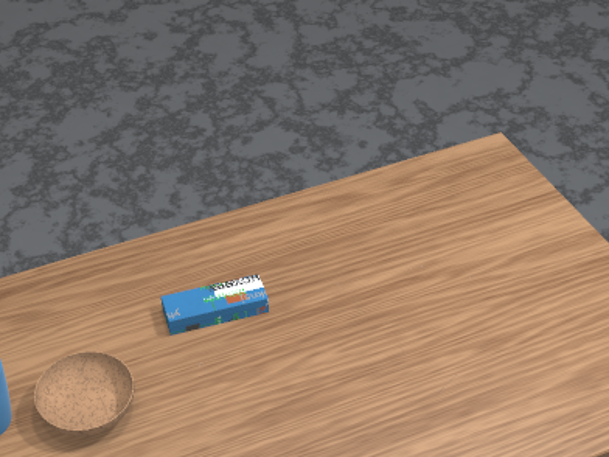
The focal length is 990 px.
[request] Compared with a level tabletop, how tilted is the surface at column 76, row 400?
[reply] roughly 0 degrees
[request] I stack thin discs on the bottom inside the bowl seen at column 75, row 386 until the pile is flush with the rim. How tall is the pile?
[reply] roughly 32 mm
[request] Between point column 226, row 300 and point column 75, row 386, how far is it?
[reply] roughly 205 mm
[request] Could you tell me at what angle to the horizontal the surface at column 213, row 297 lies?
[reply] roughly 0 degrees
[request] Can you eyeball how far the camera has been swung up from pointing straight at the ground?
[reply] roughly 47 degrees
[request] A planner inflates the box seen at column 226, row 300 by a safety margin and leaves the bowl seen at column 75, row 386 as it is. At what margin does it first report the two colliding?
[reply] roughly 82 mm
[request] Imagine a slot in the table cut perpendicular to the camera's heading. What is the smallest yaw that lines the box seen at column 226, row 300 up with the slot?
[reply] roughly 18 degrees
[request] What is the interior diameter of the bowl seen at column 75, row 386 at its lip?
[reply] roughly 108 mm
